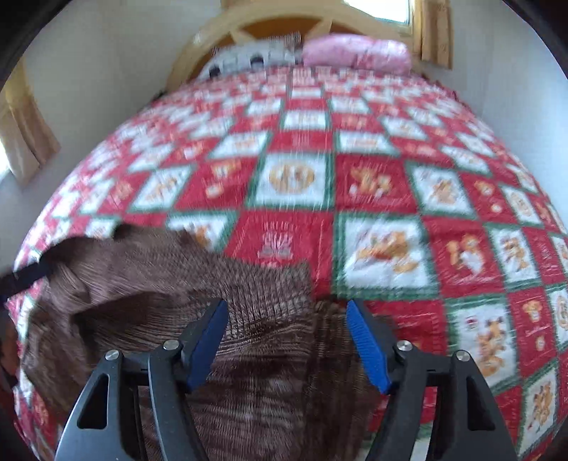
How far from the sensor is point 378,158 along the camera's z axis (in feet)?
0.840

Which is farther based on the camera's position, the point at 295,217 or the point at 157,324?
the point at 295,217

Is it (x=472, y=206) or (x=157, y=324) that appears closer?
(x=157, y=324)

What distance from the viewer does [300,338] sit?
12.1 centimetres

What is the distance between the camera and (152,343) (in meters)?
0.123

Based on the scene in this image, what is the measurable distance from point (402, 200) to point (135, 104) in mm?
2271

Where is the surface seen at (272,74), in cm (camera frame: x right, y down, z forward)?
(-5.5, -70.5, 70.6)

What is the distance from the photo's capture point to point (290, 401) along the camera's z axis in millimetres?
97

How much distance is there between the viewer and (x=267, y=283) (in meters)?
0.146

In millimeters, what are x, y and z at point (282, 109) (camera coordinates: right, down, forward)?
(-8, -279, 393)

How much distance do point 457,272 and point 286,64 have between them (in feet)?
3.913

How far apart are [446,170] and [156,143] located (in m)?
0.551

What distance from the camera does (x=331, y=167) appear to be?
247 mm

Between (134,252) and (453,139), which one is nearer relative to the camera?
(134,252)

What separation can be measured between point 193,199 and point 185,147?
0.169 meters

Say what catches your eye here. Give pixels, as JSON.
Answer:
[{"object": "pink pillow", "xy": [359, 55]}, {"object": "ribbed band", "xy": [199, 283]}]

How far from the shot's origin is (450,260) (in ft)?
0.521

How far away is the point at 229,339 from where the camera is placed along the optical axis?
0.410ft
